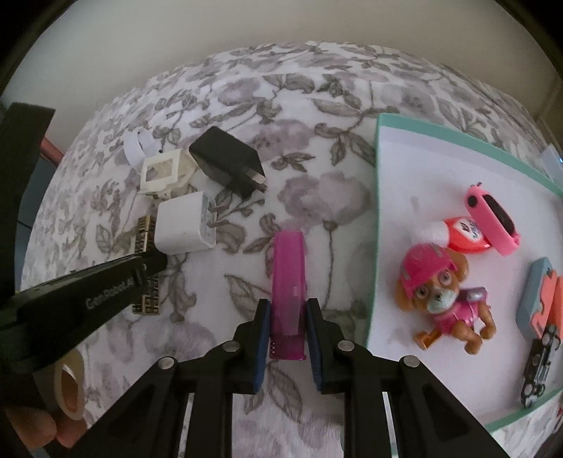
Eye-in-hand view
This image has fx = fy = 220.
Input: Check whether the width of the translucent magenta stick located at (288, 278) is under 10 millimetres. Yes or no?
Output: No.
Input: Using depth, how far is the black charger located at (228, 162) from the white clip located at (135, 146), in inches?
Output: Around 5.3 inches.
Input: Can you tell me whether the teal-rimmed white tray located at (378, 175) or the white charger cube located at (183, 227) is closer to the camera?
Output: The teal-rimmed white tray is nearer.
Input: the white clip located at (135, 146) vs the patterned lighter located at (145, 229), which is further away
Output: The more distant is the white clip.
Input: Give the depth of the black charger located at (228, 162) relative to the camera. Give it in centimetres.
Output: Estimated at 13.5 centimetres.
